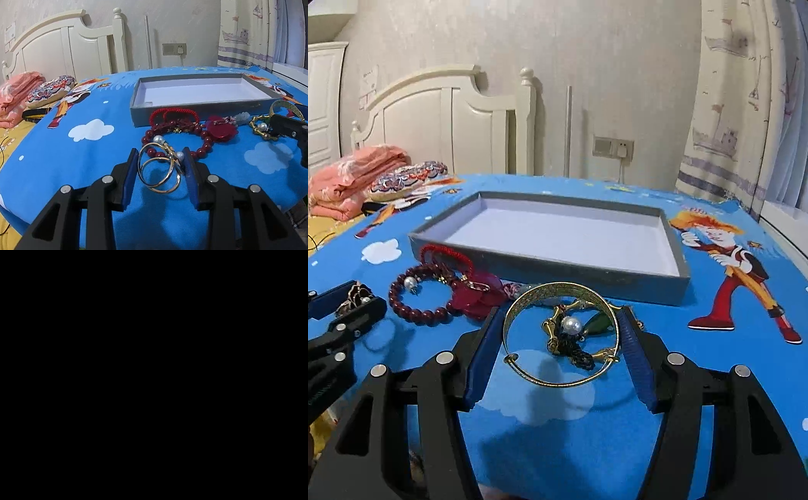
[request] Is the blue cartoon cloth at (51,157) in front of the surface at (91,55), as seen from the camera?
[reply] Yes.
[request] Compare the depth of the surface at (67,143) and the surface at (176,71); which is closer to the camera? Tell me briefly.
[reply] the surface at (67,143)
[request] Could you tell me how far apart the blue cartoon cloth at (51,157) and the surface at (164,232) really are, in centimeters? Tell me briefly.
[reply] I get 18.5 centimetres.
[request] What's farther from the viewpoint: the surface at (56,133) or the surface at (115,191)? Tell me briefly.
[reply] Probably the surface at (56,133).
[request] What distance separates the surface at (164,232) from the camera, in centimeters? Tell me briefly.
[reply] 9.2 centimetres or so.
